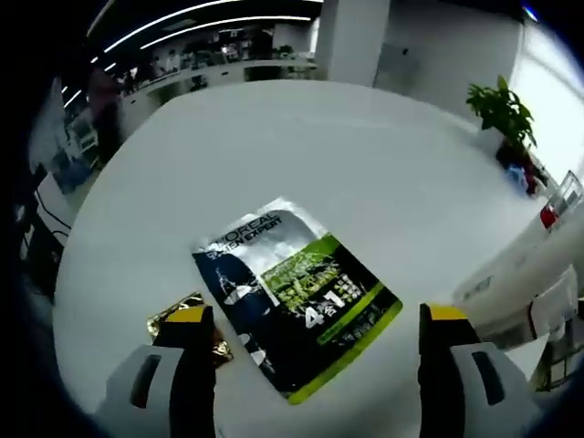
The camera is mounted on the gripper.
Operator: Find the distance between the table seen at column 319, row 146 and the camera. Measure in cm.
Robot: 28.7 cm
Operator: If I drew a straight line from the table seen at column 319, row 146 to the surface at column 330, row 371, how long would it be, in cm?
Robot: 29.0 cm
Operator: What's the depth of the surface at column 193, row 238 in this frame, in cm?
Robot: 16.3 cm
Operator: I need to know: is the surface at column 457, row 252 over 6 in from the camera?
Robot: yes
